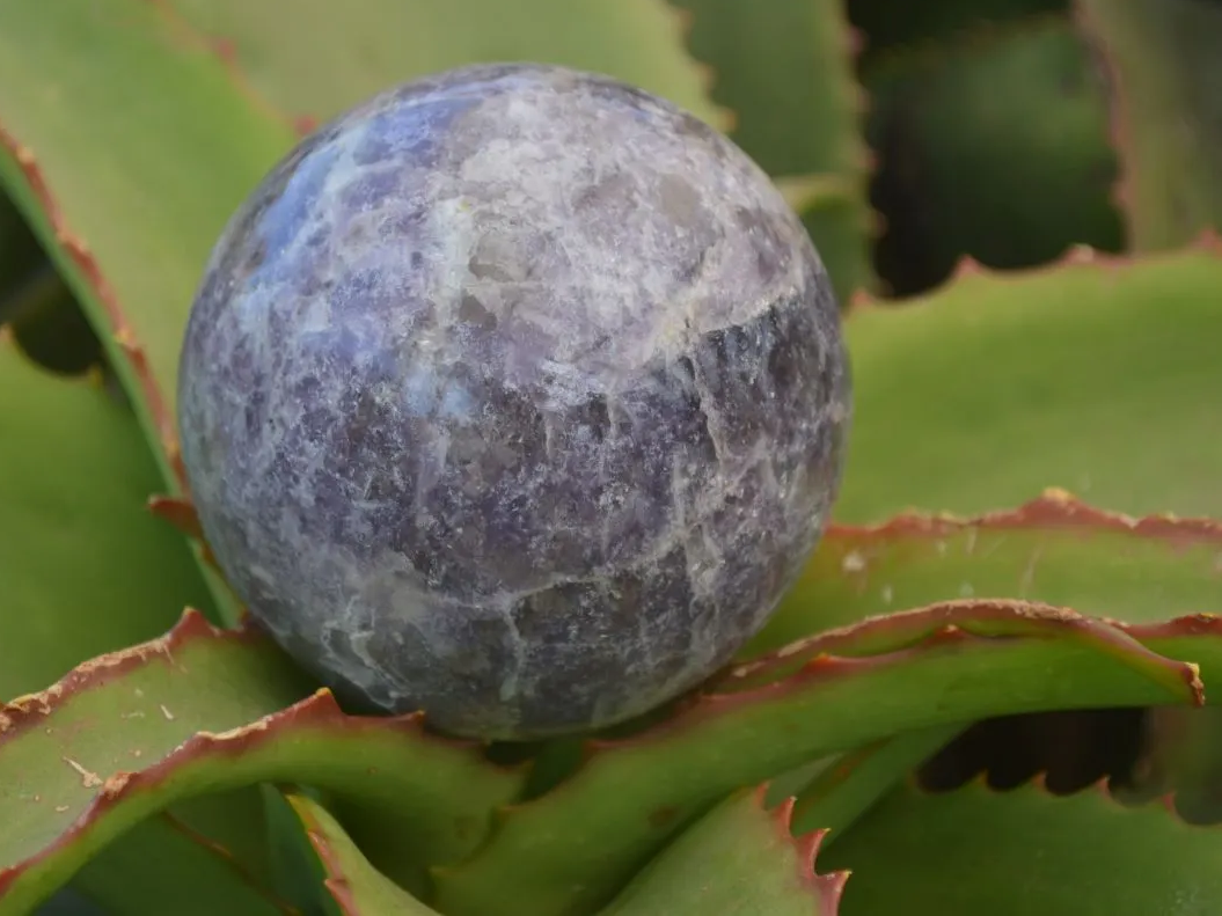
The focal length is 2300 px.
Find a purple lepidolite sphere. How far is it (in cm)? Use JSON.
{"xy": [516, 401], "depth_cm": 21.4}
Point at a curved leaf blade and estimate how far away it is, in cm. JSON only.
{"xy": [737, 867], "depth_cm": 22.2}
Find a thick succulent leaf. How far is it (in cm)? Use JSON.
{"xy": [953, 627], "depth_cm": 22.0}
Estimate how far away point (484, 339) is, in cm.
21.5
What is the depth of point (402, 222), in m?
0.220
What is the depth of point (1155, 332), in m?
0.280
